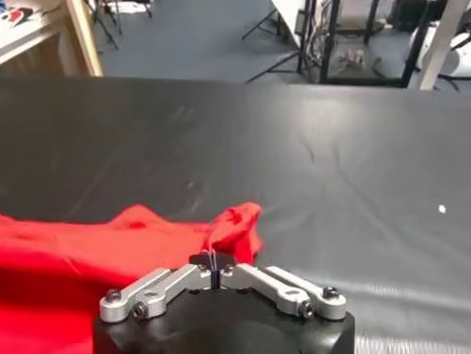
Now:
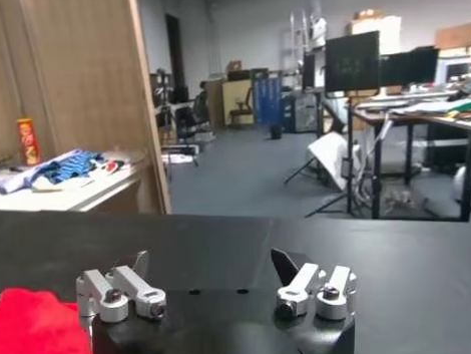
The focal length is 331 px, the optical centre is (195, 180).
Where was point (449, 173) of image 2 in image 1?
[409, 31]
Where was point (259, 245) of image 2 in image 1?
[141, 110]
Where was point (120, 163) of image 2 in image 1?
[27, 12]
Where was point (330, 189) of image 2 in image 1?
[287, 46]
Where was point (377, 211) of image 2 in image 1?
[325, 71]
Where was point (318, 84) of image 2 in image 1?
out of view
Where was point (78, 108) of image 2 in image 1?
out of view
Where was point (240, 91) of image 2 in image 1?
out of view
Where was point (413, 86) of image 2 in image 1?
out of view
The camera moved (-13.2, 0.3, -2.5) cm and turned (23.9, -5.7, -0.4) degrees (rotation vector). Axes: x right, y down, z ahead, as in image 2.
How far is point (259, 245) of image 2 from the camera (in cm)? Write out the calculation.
Match in image 1: (141, 110)
Lens distortion: small
Corrected for the turn = (141, 110) rotated by (-23.9, 5.7, 0.4) degrees = (175, 250)
Disparity in x = 175 - 259 = -84 px
Pixels from centre = 175 - 195 = -20 px
Depth = (focal length · move right - pixels from centre · move ahead) / disparity = (331 · (-13.2) - (-20) · (-2.5)) / (-84) = (-4369.2 - 50) / (-84) = -4419.2 / (-84) = 52.6 cm
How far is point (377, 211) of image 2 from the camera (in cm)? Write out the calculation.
Match in image 1: (325, 71)
Lens distortion: small
Corrected for the turn = (325, 71) rotated by (-23.9, 5.7, 0.4) degrees = (358, 212)
Disparity in x = 358 - 377 = -19 px
Pixels from centre = 358 - 195 = 163 px
Depth = (focal length · move right - pixels from centre · move ahead) / disparity = (331 · (-13.2) - 163 · (-2.5)) / (-19) = (-4369.2 - (-407.5)) / (-19) = -3961.7 / (-19) = 208.5 cm
